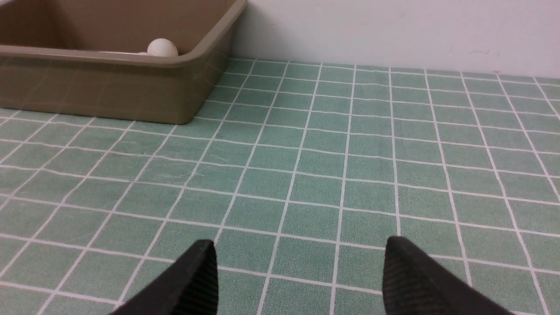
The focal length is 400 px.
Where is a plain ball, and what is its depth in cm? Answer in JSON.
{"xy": [162, 48], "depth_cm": 53.0}
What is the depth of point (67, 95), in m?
0.432
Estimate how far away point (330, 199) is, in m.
0.354
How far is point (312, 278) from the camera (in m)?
0.290
